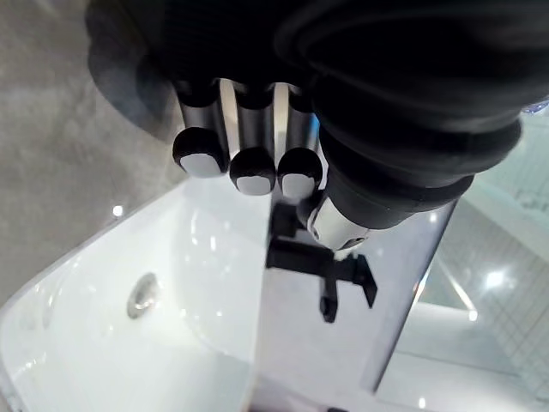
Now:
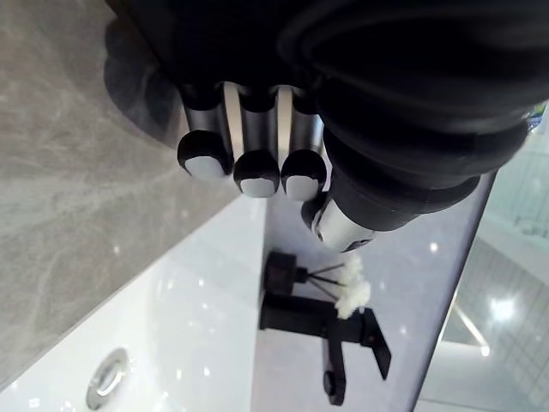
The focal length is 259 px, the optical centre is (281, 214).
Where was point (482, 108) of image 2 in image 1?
on the gripper
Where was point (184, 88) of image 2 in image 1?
on the gripper
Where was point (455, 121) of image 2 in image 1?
on the gripper
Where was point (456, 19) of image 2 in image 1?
on the gripper
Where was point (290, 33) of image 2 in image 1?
on the gripper
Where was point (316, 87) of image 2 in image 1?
on the gripper
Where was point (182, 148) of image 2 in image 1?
on the gripper
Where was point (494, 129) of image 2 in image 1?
on the gripper
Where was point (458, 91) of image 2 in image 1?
on the gripper
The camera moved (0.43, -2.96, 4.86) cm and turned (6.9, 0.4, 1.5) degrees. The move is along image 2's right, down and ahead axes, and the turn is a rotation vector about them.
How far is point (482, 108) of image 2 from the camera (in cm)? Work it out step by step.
Same point in image 1: it moves with the camera, so can't triangulate
Depth ≈ 4.9 cm
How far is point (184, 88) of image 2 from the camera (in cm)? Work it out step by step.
Same point in image 1: it moves with the camera, so can't triangulate
Depth ≈ 8.7 cm
